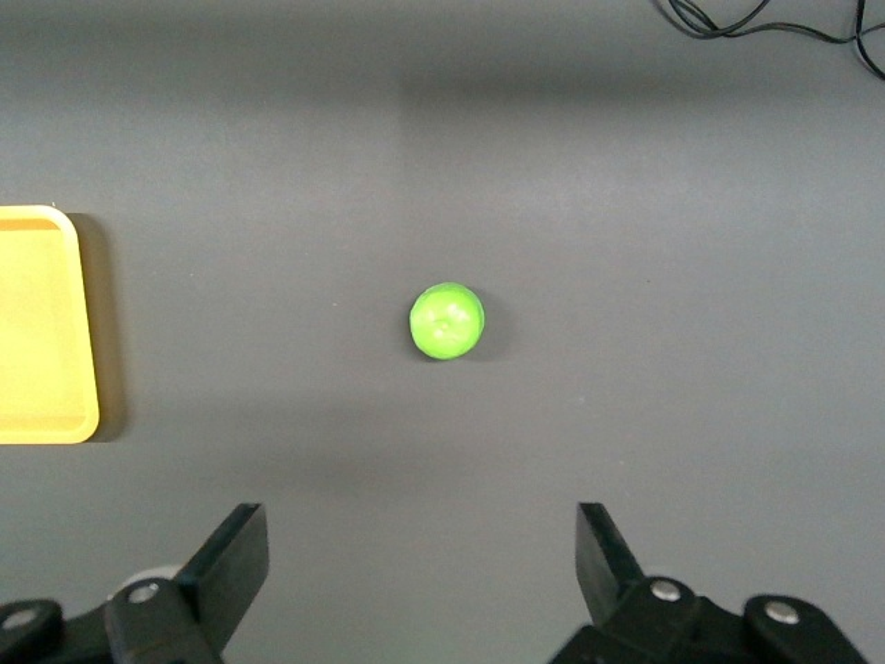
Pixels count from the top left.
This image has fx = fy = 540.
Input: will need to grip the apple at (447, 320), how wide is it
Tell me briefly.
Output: It's about 7.6 cm across.
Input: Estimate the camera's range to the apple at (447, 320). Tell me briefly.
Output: Estimated at 51.7 cm.
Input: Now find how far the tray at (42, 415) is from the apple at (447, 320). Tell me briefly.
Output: Around 50.6 cm.
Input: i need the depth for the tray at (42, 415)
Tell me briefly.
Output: That's 62.9 cm.
